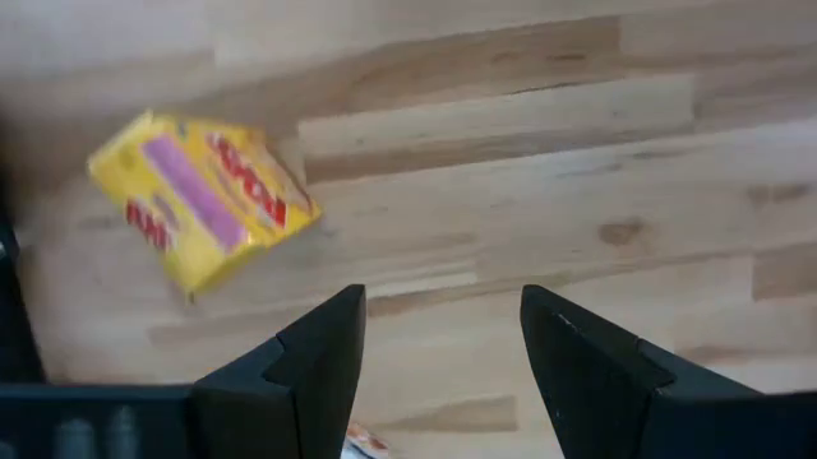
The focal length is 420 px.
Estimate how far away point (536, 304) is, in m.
0.10
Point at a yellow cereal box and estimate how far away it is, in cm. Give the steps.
Pixel: (213, 202)
Edges: (144, 114), (255, 253)
Size in the image = sqrt((255 - 144)^2 + (253 - 114)^2) = 178 px
Physical size ≈ 7.1 cm
Distance from the camera = focal length * physical size / size in the image = 420 * 7.1 / 178 = 16.8 cm
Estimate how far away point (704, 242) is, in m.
0.31
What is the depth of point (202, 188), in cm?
17.2
